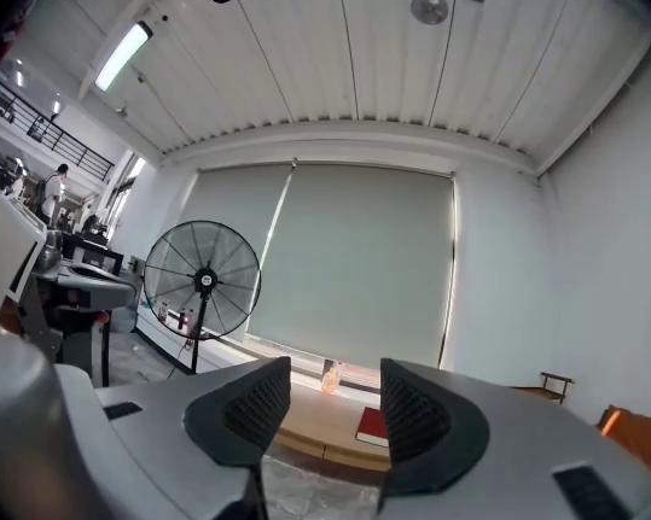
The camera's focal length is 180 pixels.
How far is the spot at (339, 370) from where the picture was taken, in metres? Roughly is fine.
1.3m
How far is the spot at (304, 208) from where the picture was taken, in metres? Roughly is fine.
1.8m
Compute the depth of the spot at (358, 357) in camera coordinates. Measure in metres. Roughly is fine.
1.3m
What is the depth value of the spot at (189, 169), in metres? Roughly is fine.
2.3m
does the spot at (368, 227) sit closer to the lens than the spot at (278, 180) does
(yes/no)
yes
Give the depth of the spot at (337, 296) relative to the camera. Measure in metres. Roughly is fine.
1.5m
